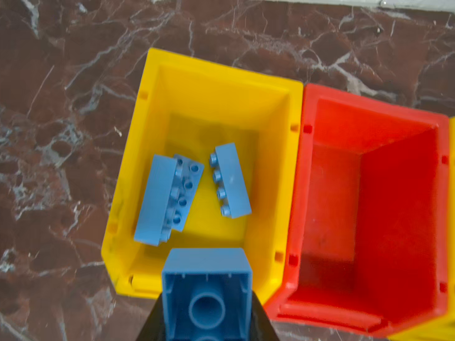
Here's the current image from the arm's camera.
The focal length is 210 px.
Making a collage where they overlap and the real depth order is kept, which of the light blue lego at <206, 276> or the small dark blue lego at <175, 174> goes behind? the small dark blue lego
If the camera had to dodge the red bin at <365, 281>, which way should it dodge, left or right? left
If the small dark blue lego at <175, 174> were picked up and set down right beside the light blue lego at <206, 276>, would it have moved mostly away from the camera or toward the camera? toward the camera
